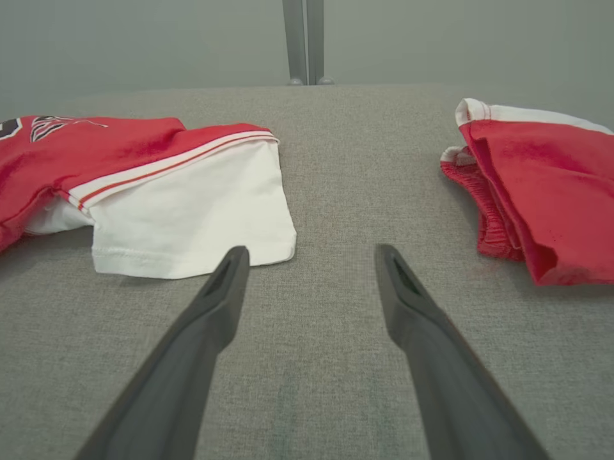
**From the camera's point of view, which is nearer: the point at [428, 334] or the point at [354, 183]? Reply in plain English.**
The point at [428, 334], by the look of it.

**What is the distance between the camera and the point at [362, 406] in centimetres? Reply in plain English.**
17.2 centimeters, roughly.

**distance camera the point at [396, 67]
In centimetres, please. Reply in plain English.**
Roughly 65.9 centimeters.

